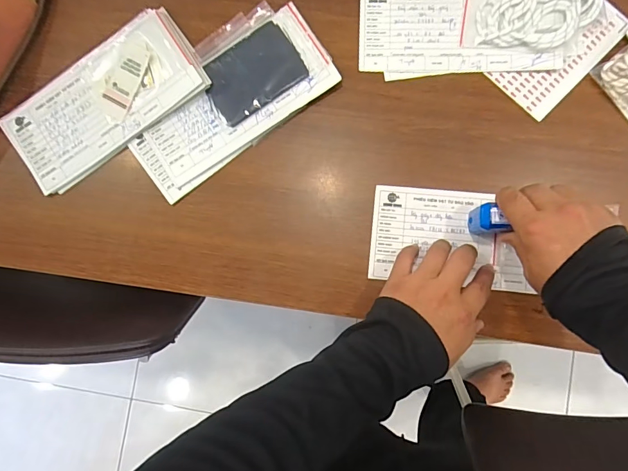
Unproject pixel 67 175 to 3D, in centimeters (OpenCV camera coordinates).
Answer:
(-27.0, -6.5, 46.9)

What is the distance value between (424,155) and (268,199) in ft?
0.570

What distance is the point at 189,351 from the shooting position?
1.185 metres

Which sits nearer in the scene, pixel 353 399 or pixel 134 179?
pixel 353 399

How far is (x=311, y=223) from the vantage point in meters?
0.437

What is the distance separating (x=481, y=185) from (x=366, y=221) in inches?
4.95

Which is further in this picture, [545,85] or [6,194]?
[6,194]

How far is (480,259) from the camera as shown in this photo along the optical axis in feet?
1.362

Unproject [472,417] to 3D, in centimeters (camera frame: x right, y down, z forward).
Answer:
(18.0, 20.6, 45.1)

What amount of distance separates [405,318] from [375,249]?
0.096m

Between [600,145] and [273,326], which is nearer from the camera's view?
[600,145]

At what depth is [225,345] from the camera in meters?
1.205

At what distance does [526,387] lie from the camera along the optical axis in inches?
41.76

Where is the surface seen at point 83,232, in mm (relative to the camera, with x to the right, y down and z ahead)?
(-251, -3, 464)

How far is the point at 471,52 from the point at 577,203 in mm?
213

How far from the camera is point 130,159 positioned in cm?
46.1

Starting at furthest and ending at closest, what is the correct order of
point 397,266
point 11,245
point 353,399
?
point 11,245, point 397,266, point 353,399

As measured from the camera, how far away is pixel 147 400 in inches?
46.38

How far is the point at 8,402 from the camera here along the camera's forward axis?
3.925 feet

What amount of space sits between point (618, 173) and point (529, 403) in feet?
2.808

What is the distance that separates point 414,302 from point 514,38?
0.969 feet

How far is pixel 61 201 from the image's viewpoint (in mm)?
473

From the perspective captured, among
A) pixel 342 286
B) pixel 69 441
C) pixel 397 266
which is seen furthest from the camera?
pixel 69 441
